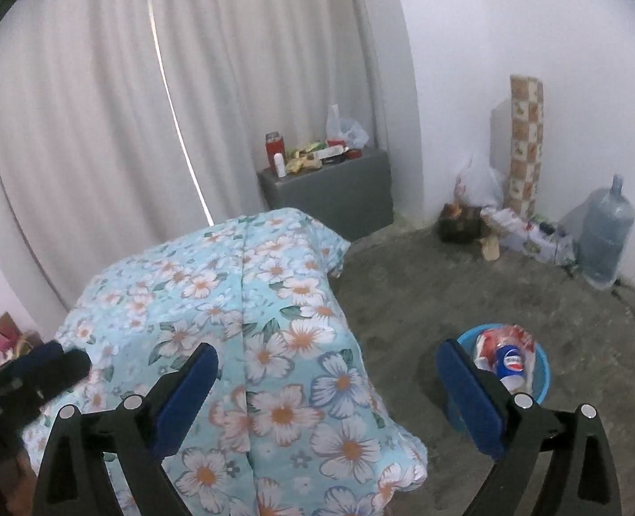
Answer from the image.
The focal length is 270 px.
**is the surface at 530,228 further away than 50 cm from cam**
Yes.

